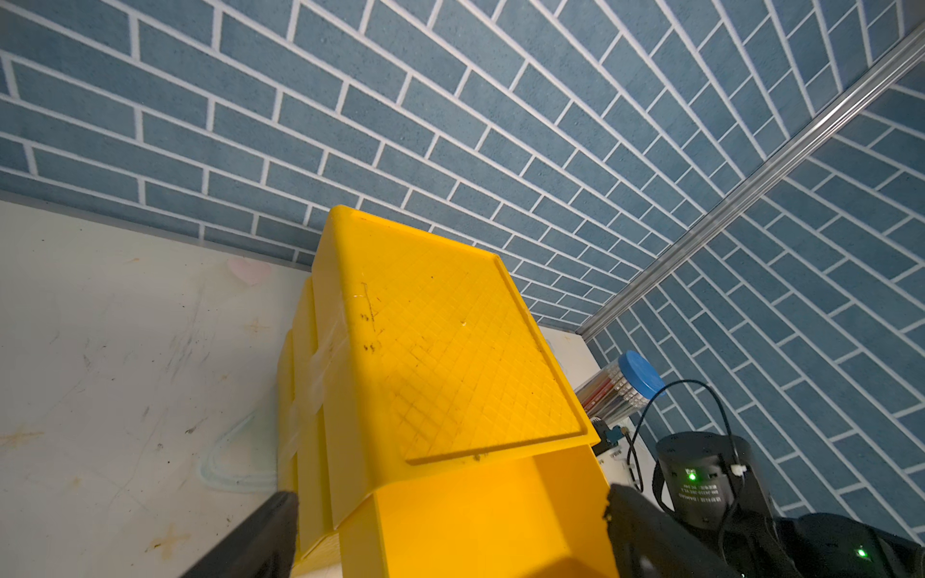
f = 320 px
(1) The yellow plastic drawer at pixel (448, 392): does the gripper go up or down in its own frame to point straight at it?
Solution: down
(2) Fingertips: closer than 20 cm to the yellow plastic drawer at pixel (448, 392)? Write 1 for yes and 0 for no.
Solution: 1
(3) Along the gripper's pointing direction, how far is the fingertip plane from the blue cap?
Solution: 27.9 cm
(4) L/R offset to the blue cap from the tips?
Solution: right: 24.8 cm
